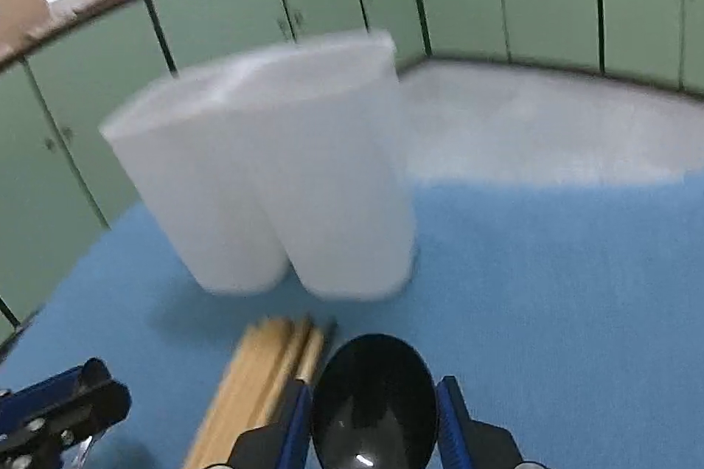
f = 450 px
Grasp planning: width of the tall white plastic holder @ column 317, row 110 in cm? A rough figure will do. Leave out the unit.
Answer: 7
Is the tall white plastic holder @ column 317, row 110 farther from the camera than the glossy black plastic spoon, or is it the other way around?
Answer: tall white plastic holder
